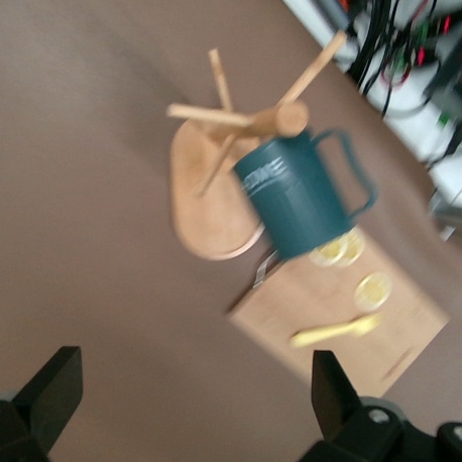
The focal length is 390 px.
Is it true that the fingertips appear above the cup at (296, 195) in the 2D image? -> nope
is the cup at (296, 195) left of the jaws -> nope
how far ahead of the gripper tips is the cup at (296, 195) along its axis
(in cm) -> 15.3
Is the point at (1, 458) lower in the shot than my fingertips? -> yep
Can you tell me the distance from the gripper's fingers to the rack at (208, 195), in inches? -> 16.5
